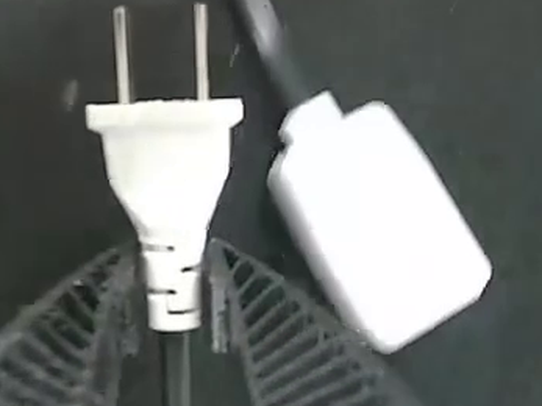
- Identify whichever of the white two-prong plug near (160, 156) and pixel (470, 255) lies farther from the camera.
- Pixel (470, 255).
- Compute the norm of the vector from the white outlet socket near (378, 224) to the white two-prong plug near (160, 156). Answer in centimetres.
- 6.2 centimetres or so.
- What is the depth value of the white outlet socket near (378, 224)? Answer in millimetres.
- The depth is 156 millimetres.
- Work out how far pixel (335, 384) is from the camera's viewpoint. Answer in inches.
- I'd estimate 3.7 inches.
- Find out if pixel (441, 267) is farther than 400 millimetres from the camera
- No
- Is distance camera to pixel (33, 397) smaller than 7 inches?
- Yes
